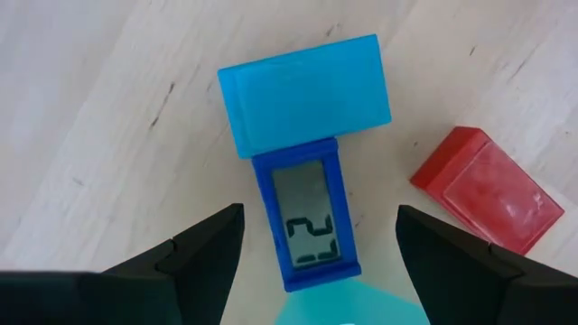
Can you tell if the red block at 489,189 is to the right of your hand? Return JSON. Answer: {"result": true}
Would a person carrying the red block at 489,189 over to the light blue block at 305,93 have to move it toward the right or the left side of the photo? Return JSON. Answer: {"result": "left"}
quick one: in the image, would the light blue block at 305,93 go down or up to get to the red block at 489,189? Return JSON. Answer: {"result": "down"}
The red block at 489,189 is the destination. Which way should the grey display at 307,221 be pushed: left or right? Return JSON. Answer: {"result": "right"}
